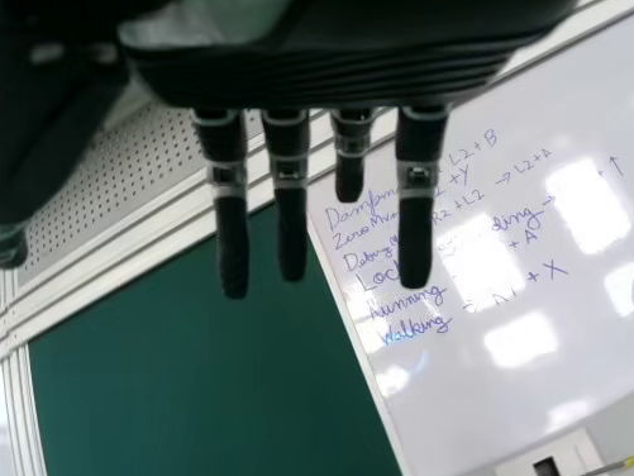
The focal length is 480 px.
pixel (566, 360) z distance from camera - 20.9 inches
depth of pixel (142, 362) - 30.3 inches
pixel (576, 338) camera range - 21.1 inches
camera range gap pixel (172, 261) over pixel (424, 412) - 9.2 inches
